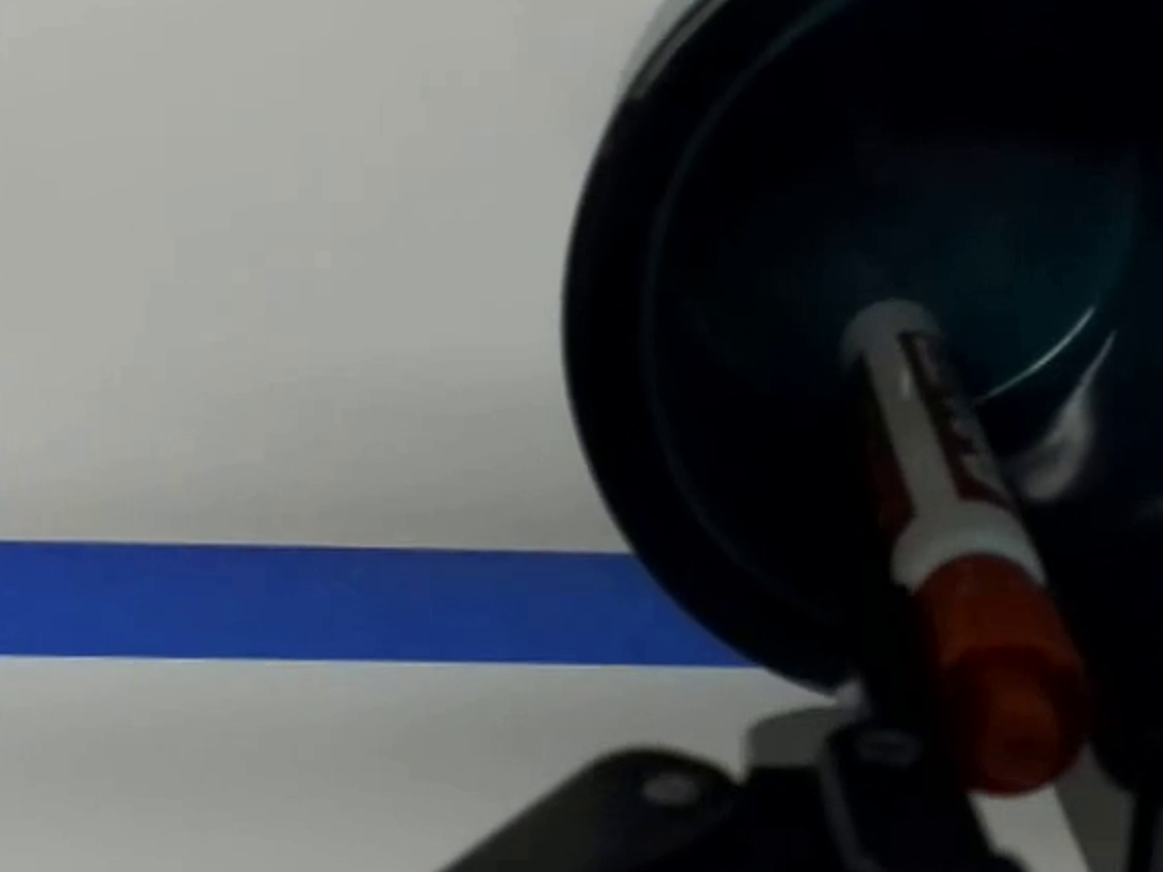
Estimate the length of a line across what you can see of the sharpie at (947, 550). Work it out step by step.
Physical size: about 1.6 cm
Edge pixels: (889, 569), (1022, 526)
Size in the image = sqrt((1022 - 889)^2 + (569 - 526)^2) = 140 px
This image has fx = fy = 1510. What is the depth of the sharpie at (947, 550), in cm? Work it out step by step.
Depth = focal length * physical size / size in the image = 1510 * 1.6 / 140 = 17.3 cm
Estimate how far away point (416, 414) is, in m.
0.271
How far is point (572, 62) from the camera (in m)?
0.247
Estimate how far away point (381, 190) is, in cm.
25.4
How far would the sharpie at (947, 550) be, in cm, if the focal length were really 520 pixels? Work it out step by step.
Depth = focal length * physical size / size in the image = 520 * 1.6 / 140 = 5.9 cm
